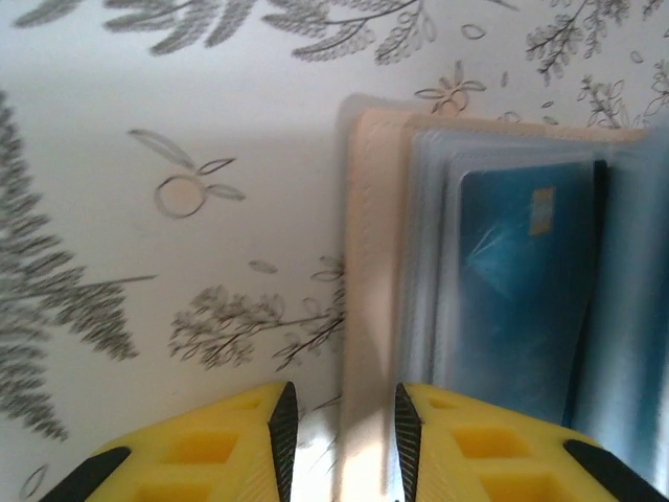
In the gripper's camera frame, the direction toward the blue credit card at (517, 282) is up.
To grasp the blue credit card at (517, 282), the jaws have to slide right.
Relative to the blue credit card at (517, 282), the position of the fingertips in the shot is lower.
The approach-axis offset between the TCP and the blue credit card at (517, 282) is 0.024 m.
